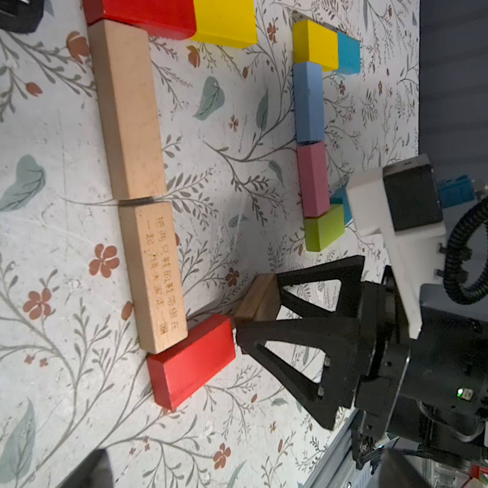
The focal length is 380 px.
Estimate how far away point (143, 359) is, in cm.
21.1
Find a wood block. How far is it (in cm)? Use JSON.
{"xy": [116, 40], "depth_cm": 17.1}
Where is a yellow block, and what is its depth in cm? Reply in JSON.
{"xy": [224, 8], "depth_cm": 22.5}
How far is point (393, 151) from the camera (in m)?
0.560
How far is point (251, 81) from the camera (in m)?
0.277
